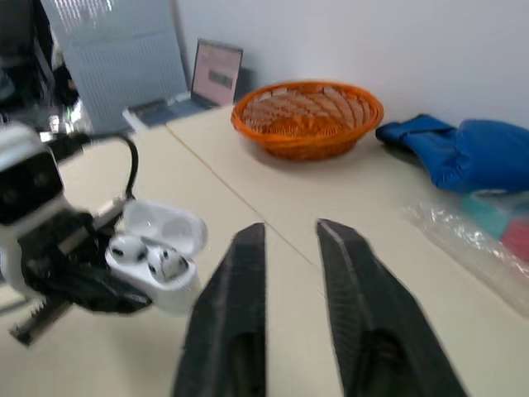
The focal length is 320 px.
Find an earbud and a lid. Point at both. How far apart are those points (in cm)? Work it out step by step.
Earbud: pixel (127, 248), depth ≈ 18.7 cm
Lid: pixel (171, 227), depth ≈ 19.2 cm
Difference across the image ≈ 2.7 cm
Depth difference = 19.2 - 18.7 = 0.5 cm
Distance = √(difference across the image² + depth difference²) = √(2.7² + 0.5²) = 2.7 cm
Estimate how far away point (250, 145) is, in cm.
66.7
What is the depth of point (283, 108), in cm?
73.3
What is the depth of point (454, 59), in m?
0.539
